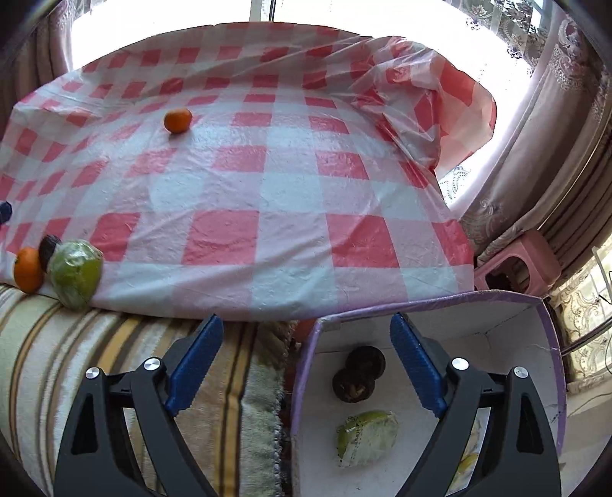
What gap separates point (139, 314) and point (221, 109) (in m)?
0.338

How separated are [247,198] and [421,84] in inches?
11.00

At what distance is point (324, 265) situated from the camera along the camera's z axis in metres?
0.173

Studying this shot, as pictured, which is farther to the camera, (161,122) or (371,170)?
(161,122)

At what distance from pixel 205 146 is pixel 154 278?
181 mm

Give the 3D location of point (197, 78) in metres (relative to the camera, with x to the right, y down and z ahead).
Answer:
(-0.256, -0.409, 0.391)

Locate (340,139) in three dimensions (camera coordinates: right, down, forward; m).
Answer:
(0.045, -0.156, 0.292)

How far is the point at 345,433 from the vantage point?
157 mm

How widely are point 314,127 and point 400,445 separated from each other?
0.423m

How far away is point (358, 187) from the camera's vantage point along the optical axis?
23.3 centimetres

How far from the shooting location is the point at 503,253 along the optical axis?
79.6cm

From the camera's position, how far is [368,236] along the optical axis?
0.196 metres

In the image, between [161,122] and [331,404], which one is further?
[161,122]

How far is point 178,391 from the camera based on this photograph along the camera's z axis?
0.202 ft

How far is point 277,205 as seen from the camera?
20.1 centimetres

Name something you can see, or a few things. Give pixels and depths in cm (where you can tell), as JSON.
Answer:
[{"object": "pink stool", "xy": [516, 263]}, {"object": "green wrapped fruit", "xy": [367, 437], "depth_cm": 15.3}, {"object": "purple-rimmed box", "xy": [428, 305], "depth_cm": 16.2}]

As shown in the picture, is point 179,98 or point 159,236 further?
point 179,98

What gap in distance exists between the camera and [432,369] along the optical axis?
0.070m
